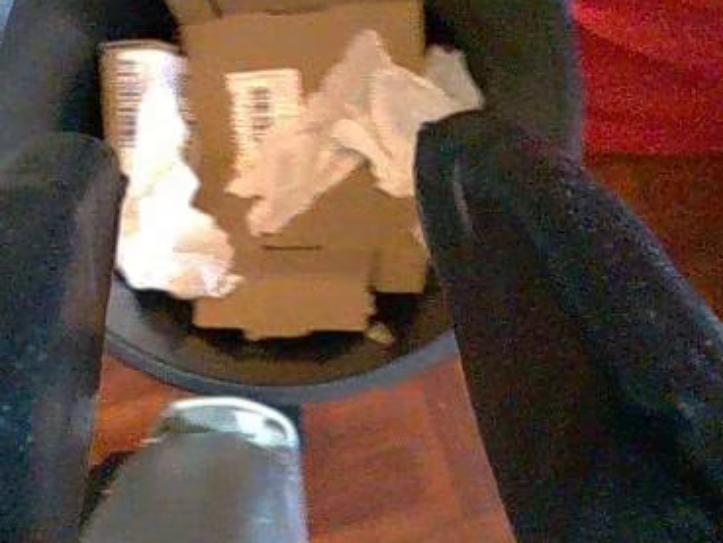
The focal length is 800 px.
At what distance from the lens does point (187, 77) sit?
520 mm

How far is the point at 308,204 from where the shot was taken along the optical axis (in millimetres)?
517

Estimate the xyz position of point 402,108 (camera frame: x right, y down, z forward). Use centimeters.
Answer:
(2.4, -10.1, 49.2)

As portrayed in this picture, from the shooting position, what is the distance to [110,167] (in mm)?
87

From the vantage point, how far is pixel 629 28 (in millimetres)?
421

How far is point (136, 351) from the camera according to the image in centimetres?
38.7

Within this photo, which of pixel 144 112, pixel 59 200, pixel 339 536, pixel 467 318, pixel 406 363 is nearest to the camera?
pixel 59 200

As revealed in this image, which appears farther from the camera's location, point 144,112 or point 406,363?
point 144,112

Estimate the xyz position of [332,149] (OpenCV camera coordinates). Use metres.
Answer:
(-0.021, -0.081, 0.528)

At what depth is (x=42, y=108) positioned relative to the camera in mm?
426

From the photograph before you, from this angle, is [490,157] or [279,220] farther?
[279,220]

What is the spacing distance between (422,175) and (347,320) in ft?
1.202

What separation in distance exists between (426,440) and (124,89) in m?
0.383

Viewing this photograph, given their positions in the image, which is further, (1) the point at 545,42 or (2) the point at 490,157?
(1) the point at 545,42

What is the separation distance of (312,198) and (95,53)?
0.548ft

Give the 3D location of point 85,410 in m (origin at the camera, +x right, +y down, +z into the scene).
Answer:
(-0.027, 0.014, 0.076)

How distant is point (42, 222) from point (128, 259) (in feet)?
1.368

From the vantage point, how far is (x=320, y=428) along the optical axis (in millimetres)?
675

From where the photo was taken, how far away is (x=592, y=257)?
2.63 inches

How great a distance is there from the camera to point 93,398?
8.3 centimetres

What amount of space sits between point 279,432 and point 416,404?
34.2 centimetres

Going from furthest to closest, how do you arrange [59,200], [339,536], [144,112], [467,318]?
[339,536], [144,112], [467,318], [59,200]
